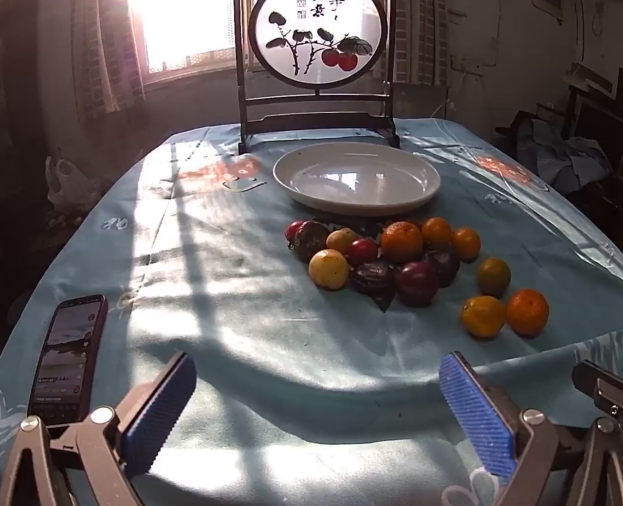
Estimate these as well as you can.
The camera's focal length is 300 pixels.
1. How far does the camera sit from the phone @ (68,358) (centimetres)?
The camera depth at the phone @ (68,358) is 20.2 cm.
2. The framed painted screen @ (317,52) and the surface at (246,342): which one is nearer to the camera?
Looking at the framed painted screen @ (317,52) and the surface at (246,342), what sits nearer the lens is the surface at (246,342).
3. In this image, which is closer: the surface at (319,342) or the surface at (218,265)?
The nearer to the camera, of the surface at (319,342) and the surface at (218,265), is the surface at (319,342).
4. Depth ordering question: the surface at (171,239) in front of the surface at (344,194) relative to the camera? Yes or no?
yes
